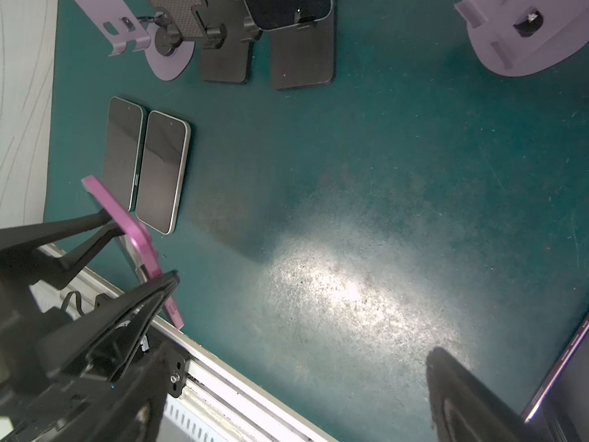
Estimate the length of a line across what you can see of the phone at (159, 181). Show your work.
Real span ~ 14.9 cm
Edges: (152, 227), (170, 116)
Span in the image = sqrt((170 - 152)**2 + (227 - 116)**2) = 112 px
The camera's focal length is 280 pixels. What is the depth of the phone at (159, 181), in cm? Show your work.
Depth = focal length * real span / span in the image = 280 * 14.9 / 112 = 37.2 cm
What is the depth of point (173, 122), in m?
0.358
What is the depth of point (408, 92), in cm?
25.5
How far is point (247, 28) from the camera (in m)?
0.251
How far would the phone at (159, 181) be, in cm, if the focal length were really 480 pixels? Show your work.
Depth = focal length * real span / span in the image = 480 * 14.9 / 112 = 63.9 cm
